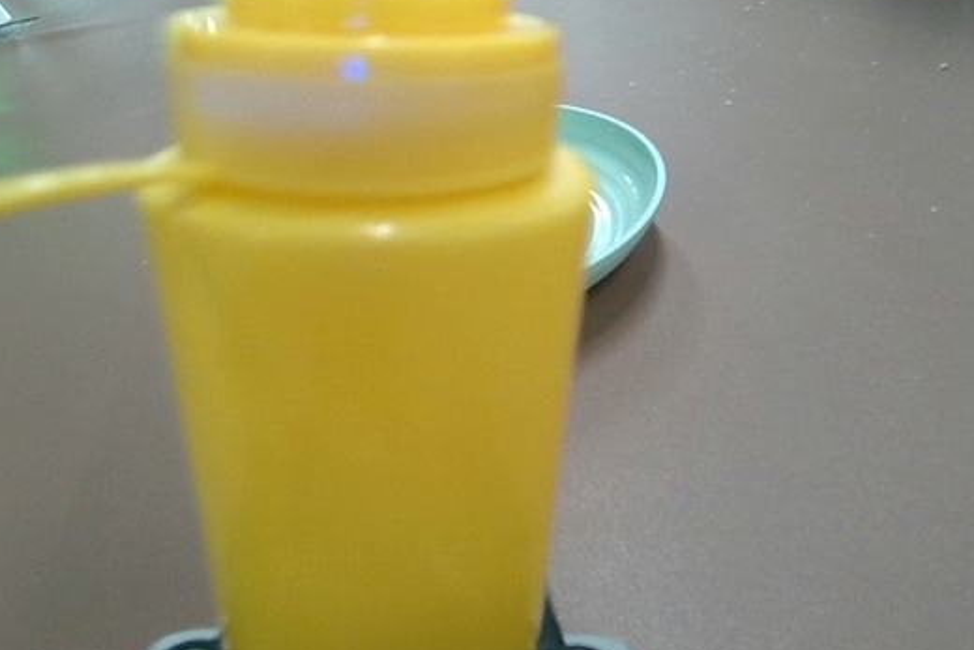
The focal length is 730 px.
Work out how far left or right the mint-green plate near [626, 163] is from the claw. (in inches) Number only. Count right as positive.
+3.6

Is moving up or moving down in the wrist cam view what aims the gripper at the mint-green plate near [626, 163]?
up

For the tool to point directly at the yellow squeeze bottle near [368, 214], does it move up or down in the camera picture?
up

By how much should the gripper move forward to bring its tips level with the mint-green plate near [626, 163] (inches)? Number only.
7.1

